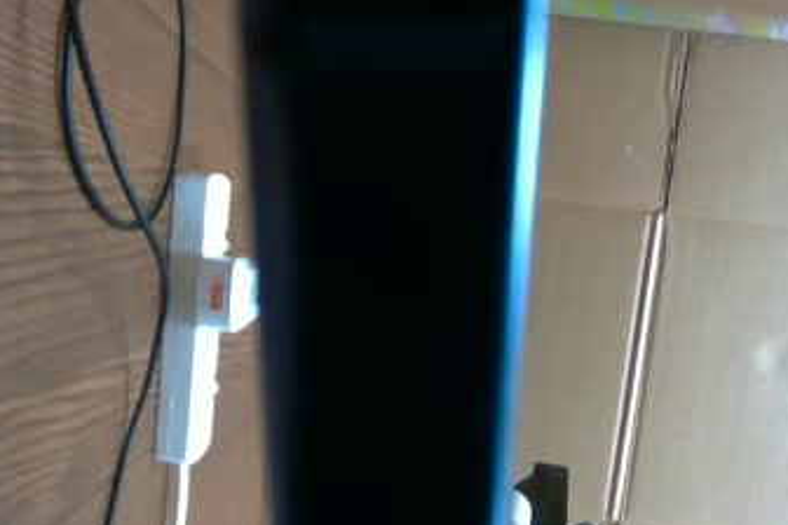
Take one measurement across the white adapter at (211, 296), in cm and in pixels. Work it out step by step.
Real size ~ 20.5 cm
Endpoints: (199, 457), (221, 174)
Size in pixels = sqrt((221 - 199)**2 + (457 - 174)**2) = 284 px
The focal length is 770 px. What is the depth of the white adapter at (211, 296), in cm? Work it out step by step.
Depth = focal length * real size / size in pixels = 770 * 20.5 / 284 = 55.6 cm
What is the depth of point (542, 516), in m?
0.192
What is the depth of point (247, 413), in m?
0.786
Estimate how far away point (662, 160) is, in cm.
88.8
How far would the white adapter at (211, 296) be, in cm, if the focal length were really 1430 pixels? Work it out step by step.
Depth = focal length * real size / size in pixels = 1430 * 20.5 / 284 = 103.2 cm
